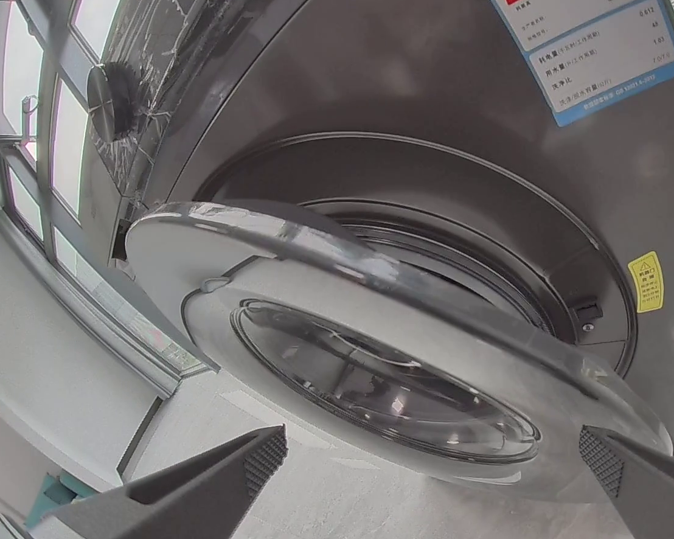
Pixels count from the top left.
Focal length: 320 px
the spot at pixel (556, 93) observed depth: 10.5 cm.
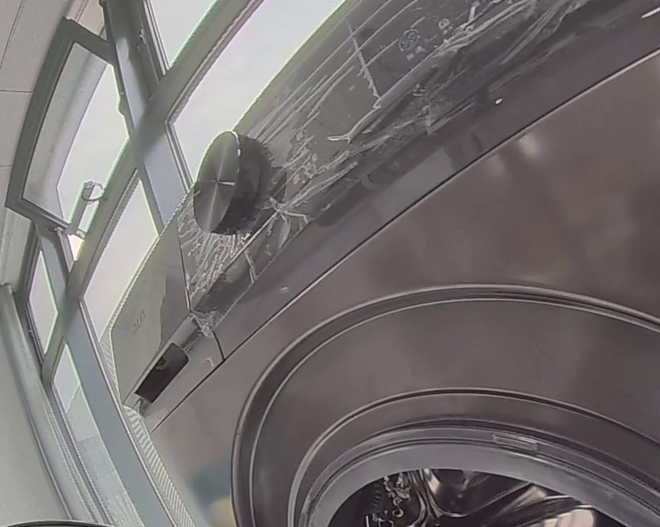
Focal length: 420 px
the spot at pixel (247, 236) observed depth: 25.6 cm.
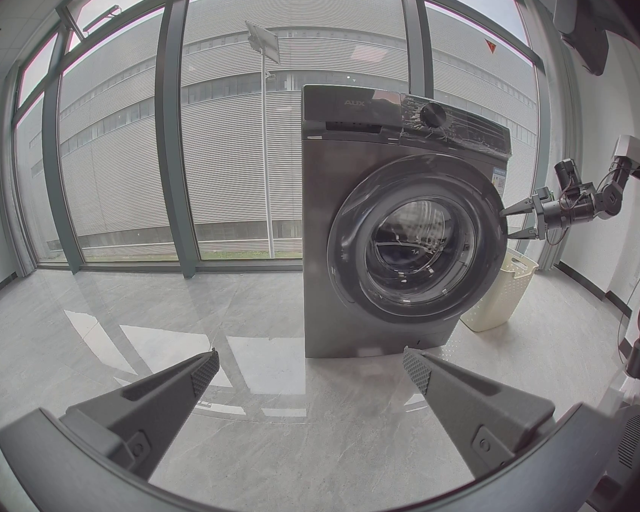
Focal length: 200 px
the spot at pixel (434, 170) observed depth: 41.5 cm.
